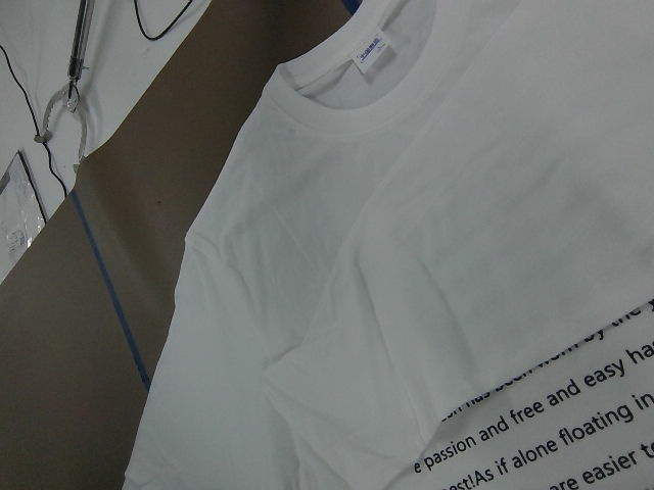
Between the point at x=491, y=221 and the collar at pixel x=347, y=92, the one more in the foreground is the point at x=491, y=221.
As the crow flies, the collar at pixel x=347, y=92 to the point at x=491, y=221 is 156 millimetres.
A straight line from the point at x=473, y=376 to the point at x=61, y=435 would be 532 millimetres long.
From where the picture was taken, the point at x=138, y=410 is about 511 millimetres away.
